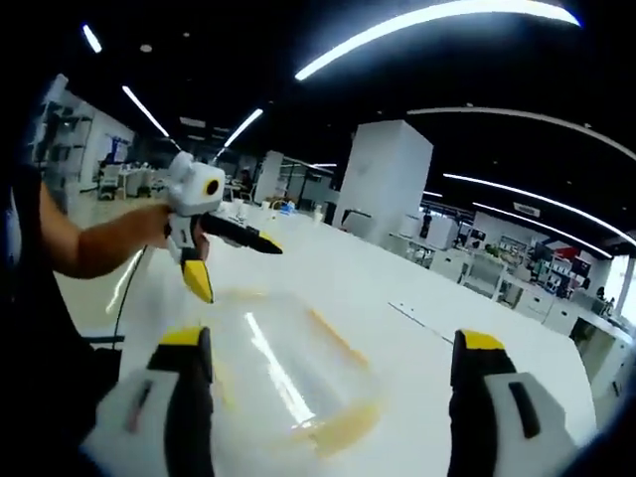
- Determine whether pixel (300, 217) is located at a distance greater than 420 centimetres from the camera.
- nope
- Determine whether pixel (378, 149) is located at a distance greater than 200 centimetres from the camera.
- yep
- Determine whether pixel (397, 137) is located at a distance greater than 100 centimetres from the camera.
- yep
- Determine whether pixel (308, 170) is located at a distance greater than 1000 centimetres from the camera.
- nope
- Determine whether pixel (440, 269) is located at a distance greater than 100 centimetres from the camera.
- yep
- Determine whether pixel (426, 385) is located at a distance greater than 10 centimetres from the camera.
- yep
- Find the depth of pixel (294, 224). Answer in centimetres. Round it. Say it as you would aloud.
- one hundred forty centimetres
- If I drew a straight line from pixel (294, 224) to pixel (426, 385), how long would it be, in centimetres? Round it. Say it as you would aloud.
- one hundred twenty-six centimetres
